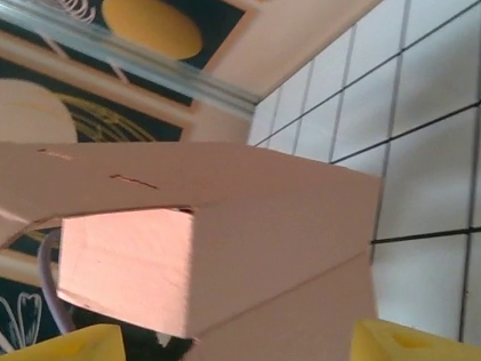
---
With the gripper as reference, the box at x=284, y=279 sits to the right.
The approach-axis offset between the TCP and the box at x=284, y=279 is 0.068 metres.
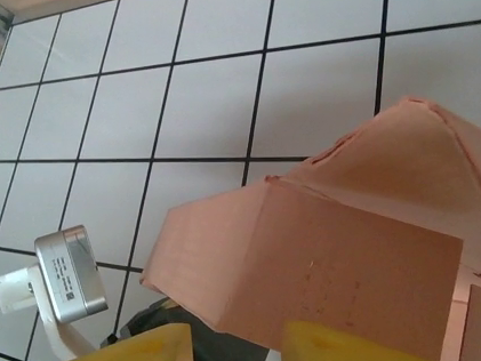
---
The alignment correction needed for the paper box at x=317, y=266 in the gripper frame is 0.021 metres right and 0.002 metres up.
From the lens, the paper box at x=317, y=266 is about 0.113 metres away.
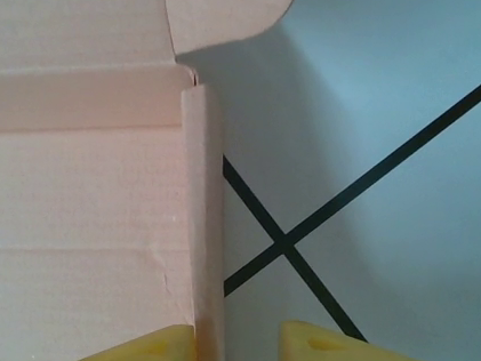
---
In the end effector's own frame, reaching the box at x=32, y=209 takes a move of 0.063 metres left, 0.000 metres up and 0.055 metres forward.
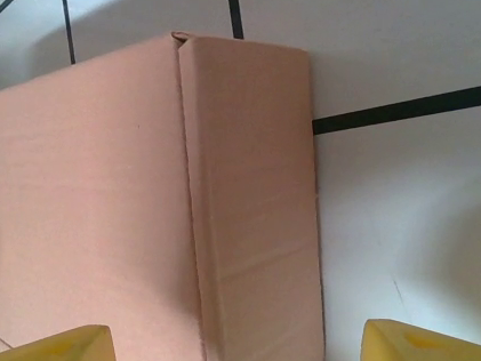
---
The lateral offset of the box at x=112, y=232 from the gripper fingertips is 0.032 metres left.
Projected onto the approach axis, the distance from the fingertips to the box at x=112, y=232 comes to 0.031 metres.
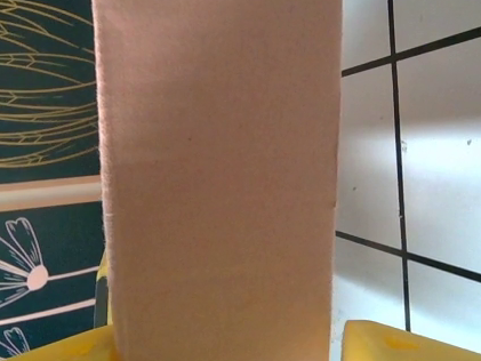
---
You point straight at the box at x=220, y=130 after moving 0.003 metres left and 0.047 metres up.
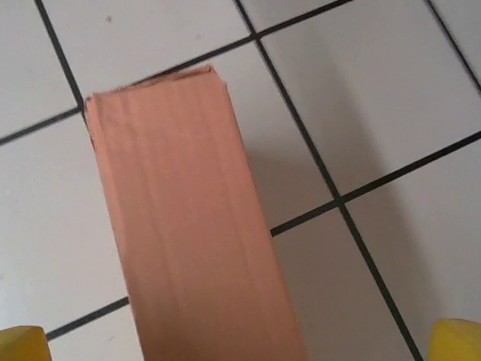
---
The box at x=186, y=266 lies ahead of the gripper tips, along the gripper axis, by 0.030 metres.
